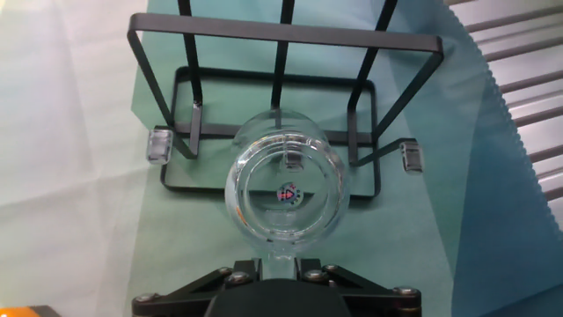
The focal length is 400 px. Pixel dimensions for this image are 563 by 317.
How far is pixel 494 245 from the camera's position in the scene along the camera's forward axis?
1.219 ft

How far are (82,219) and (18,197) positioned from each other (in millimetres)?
60

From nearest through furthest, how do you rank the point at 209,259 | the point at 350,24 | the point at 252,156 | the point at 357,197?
the point at 252,156 < the point at 209,259 < the point at 357,197 < the point at 350,24

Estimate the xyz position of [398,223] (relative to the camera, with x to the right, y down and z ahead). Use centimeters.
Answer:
(10.6, 6.3, 37.0)

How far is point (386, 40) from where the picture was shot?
237 millimetres

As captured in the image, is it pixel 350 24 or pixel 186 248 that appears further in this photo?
pixel 350 24

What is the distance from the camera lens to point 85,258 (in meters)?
0.336

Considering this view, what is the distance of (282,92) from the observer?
403 mm

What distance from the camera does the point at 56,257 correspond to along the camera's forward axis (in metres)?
0.334

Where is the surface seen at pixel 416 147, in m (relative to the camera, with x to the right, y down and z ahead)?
(0.080, -0.005, 0.241)

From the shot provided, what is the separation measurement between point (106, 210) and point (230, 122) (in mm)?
135

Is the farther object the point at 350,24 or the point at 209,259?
the point at 350,24

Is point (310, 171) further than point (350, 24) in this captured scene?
No

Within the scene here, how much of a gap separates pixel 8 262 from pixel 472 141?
0.438 meters

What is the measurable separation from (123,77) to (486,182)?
0.371 m

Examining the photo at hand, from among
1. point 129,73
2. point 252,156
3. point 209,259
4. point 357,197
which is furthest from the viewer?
point 129,73

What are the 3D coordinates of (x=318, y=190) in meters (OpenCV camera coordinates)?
(0.020, 0.021, 0.232)

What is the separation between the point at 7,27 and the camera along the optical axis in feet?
1.312

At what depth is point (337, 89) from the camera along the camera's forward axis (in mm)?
410

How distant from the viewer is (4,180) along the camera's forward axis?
35.1 centimetres

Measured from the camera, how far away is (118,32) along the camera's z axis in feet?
1.343

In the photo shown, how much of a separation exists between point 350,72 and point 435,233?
0.181 meters

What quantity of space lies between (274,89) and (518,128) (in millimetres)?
258
